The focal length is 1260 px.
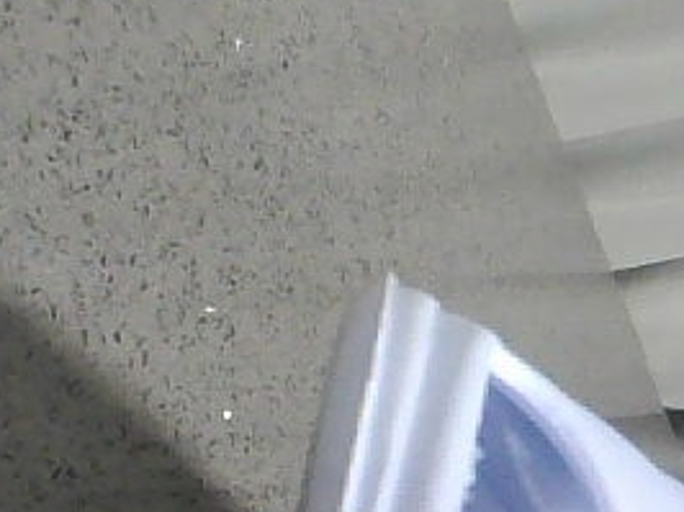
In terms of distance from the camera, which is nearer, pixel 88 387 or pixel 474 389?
pixel 474 389

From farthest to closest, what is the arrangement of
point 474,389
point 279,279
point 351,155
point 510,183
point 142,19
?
point 510,183, point 351,155, point 279,279, point 142,19, point 474,389

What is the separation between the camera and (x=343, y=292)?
40.2 cm

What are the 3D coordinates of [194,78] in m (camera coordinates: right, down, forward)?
(-0.038, -0.046, 0.329)

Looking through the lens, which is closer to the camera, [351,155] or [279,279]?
[279,279]

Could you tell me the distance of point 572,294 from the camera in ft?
2.293

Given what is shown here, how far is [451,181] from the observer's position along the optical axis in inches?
20.46

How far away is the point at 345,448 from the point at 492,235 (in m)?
0.474

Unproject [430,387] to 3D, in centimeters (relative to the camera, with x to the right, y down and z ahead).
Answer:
(0.7, 1.0, 10.0)

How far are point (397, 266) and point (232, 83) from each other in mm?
125

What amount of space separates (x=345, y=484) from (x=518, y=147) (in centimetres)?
54.1

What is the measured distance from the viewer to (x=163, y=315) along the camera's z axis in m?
0.300

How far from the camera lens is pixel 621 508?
0.482ft

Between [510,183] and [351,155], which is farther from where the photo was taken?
[510,183]

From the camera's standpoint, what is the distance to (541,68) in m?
0.680

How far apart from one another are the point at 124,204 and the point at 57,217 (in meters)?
0.027

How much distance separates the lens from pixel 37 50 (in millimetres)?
267

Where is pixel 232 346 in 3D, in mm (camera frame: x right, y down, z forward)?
(-29, 24, 331)

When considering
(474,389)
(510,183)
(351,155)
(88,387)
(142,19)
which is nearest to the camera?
(474,389)

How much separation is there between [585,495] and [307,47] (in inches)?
10.55

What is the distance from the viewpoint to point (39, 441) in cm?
25.1

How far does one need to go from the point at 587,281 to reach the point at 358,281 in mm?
350

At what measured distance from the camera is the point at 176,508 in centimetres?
29.5
